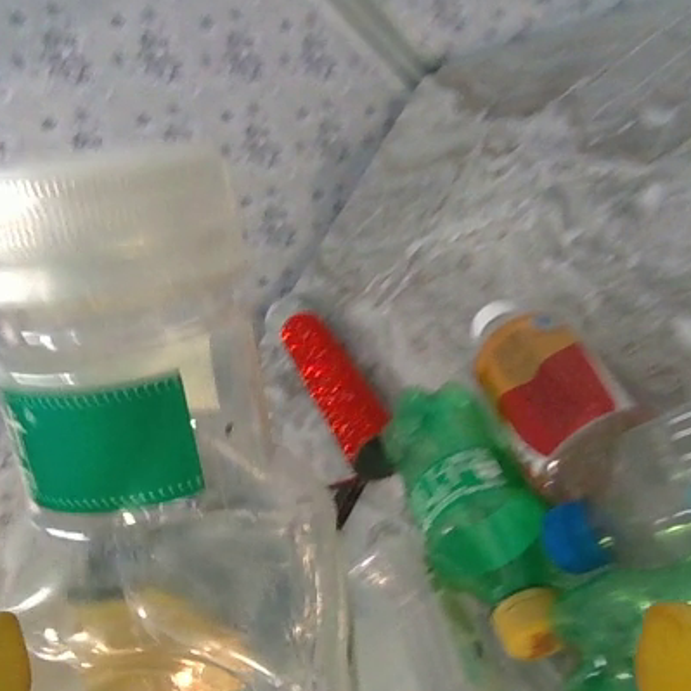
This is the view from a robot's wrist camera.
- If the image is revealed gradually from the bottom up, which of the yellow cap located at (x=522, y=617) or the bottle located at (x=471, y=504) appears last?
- the bottle
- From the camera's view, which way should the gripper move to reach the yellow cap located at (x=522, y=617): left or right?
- right
